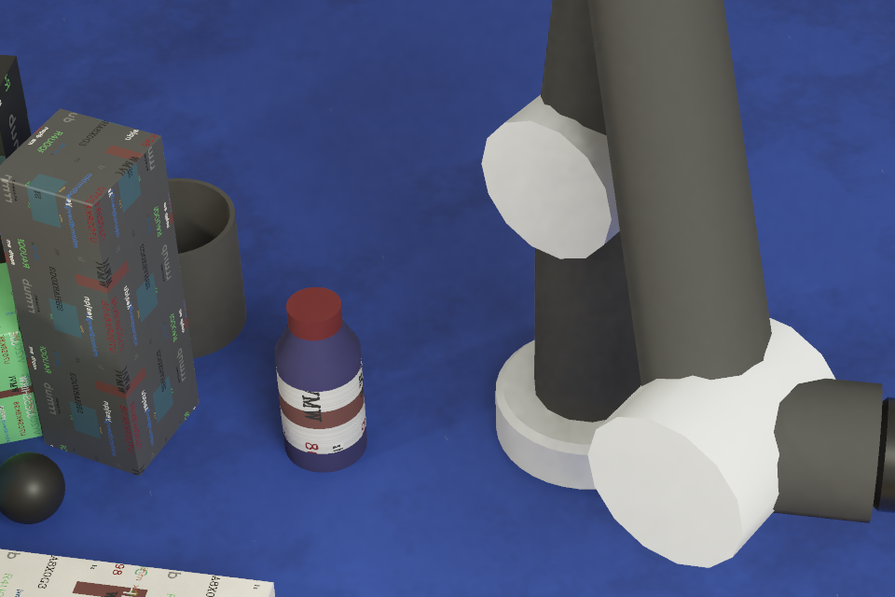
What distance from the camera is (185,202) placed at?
124.0cm

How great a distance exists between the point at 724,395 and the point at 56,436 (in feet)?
1.488

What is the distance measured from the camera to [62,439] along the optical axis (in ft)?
3.800

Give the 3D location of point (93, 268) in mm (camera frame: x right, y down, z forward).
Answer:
(-185, -16, 1051)

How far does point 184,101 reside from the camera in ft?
4.710

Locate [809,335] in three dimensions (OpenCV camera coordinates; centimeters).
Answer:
(22.1, 2.2, 122.6)

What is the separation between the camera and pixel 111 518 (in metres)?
1.123

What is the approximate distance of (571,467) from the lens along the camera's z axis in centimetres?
111.7

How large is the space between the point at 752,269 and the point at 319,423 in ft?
1.055

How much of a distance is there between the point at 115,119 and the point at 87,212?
405 millimetres

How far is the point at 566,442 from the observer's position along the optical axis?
3.644ft

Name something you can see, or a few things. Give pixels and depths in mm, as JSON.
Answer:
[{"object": "ball", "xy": [30, 488], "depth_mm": 1096}, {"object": "box", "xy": [98, 288], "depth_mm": 1060}]

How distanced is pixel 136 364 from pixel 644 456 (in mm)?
350

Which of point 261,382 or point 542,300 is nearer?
point 542,300

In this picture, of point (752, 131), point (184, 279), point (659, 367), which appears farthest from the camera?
point (752, 131)

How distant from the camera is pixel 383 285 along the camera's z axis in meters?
1.272

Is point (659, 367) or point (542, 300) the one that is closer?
point (659, 367)

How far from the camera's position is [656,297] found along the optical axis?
0.886m
